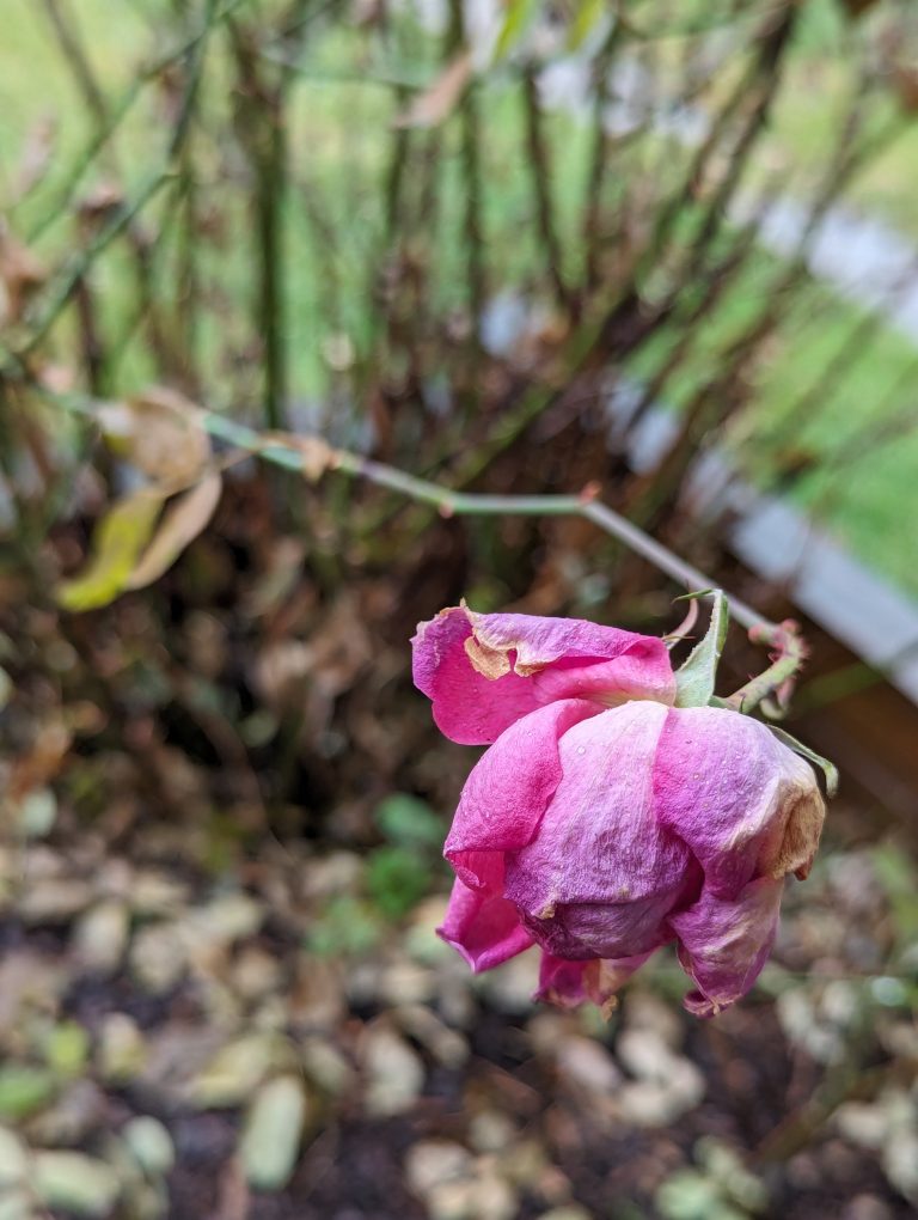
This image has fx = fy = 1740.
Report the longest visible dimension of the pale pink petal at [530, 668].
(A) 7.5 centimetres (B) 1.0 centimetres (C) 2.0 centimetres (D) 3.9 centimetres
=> D
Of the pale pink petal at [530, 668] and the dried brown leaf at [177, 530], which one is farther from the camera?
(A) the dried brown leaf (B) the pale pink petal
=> A
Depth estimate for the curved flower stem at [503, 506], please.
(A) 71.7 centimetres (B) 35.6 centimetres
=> B
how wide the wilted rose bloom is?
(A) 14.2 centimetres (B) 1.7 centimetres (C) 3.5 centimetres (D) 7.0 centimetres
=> D
